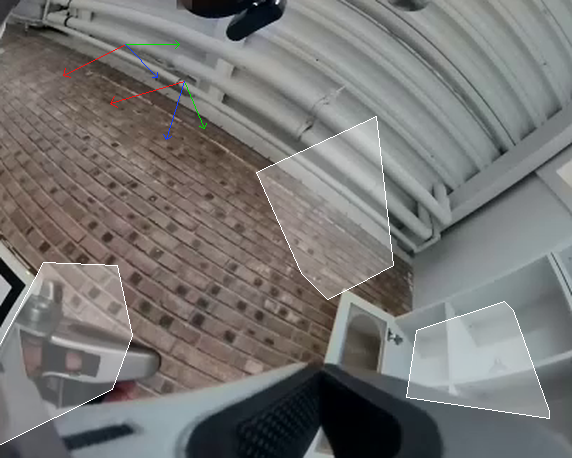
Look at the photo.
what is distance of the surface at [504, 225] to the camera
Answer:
33.0 inches
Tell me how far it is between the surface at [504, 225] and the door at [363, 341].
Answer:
42.0 inches
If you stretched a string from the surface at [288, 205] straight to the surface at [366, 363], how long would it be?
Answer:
33.4 inches
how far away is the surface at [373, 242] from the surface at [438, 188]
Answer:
24.3 inches
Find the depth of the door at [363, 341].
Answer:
28.2 inches
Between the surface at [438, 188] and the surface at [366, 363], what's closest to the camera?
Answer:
The surface at [366, 363]
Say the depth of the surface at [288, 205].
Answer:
45.6 inches
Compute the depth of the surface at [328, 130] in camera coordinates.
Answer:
47.3 inches
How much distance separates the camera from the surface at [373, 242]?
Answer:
51.8 inches
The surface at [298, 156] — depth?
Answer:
47.1 inches
